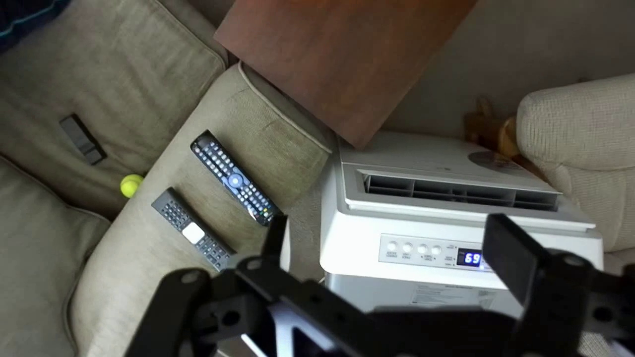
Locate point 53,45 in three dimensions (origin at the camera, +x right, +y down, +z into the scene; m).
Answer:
(-0.660, -0.336, 0.905)

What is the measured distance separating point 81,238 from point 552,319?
1.025m

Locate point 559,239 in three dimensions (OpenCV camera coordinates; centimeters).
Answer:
(39.6, 9.7, 59.9)

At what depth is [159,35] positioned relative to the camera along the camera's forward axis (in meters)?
0.900

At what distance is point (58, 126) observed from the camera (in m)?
0.959

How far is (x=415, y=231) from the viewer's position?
604 millimetres

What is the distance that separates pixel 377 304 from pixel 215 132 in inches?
17.91

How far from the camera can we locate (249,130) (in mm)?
703

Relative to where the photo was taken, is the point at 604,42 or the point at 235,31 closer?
the point at 235,31

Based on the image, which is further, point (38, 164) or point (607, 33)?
point (607, 33)

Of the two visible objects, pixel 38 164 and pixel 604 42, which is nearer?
pixel 38 164

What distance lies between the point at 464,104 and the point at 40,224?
55.33 inches

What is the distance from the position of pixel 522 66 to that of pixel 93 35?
56.15 inches

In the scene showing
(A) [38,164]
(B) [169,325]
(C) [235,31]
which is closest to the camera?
(B) [169,325]

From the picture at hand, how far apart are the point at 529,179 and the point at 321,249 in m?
0.488

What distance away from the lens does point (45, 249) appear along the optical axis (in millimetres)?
814

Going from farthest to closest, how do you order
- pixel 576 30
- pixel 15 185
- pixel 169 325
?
1. pixel 576 30
2. pixel 15 185
3. pixel 169 325

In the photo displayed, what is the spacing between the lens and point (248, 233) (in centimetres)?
76.3

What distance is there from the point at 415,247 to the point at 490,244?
1.527 ft

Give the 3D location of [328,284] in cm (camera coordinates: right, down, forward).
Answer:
(1.7, 19.8, 69.2)

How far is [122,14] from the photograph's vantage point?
2.906ft

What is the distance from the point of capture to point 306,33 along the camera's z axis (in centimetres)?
77.3

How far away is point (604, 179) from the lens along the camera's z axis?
3.371 feet
